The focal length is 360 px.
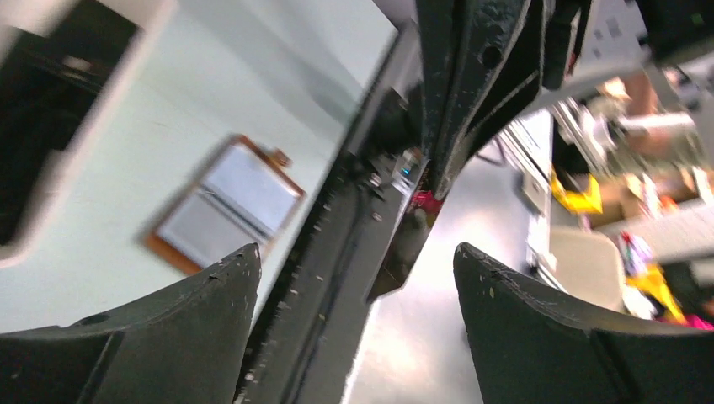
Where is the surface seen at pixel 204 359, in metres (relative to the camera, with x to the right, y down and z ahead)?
(-0.041, 0.041, 0.094)

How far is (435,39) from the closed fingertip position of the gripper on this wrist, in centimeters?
9.4

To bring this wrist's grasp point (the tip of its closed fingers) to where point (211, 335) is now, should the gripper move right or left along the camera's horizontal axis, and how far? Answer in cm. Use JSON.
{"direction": "left", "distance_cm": 3.9}

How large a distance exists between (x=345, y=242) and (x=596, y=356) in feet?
1.386

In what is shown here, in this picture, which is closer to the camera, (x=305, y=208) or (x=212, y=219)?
(x=212, y=219)

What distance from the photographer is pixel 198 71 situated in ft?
1.320

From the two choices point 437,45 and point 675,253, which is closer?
point 437,45

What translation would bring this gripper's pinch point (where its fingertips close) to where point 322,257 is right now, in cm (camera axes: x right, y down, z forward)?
(-4.4, 4.9, 29.8)

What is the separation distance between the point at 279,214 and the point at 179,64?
19.5cm

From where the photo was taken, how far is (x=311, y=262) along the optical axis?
435mm

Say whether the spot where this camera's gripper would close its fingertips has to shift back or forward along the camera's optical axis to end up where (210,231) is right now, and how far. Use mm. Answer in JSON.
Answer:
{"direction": "forward", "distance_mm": 218}

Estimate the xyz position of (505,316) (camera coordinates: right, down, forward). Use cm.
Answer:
(3.8, 3.0, 9.4)

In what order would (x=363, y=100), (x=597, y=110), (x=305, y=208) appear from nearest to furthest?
(x=305, y=208)
(x=363, y=100)
(x=597, y=110)

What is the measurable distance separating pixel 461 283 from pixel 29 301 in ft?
1.041

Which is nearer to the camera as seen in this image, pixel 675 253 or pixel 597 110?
pixel 597 110

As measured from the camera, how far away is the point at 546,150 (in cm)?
104.8

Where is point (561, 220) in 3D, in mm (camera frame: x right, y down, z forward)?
(1776, 162, 3174)

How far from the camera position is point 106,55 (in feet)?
1.105

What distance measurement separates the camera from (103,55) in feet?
1.099

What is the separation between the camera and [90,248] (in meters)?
0.299

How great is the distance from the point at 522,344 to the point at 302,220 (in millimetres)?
376

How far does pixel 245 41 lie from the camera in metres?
0.455

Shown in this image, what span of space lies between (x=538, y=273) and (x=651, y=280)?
125.47 inches

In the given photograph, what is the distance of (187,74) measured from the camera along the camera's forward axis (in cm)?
39.3

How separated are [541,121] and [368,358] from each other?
3.075 ft

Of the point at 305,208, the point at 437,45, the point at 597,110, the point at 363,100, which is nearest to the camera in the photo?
the point at 437,45

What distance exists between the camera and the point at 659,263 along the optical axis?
342.5cm
